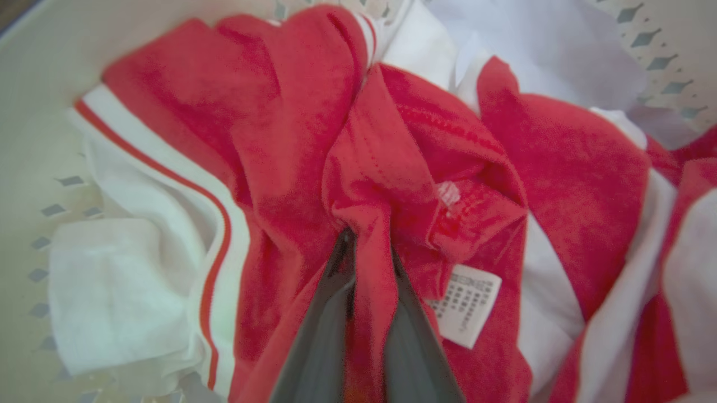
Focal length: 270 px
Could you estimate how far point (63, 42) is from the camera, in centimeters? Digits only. 7.6
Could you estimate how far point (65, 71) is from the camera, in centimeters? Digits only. 8.0
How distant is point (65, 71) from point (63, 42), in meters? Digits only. 0.009
